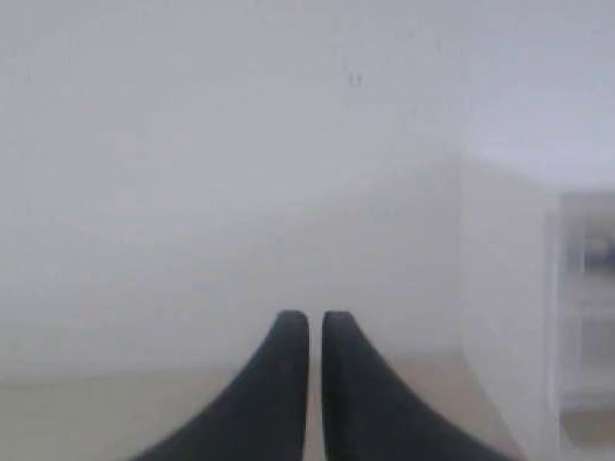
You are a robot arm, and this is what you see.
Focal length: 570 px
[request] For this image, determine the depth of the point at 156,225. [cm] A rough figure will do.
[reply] 64 cm
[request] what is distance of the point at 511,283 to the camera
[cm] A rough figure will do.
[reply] 51 cm
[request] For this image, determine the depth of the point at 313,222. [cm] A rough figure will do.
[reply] 65 cm
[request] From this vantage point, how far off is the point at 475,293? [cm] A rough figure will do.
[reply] 61 cm
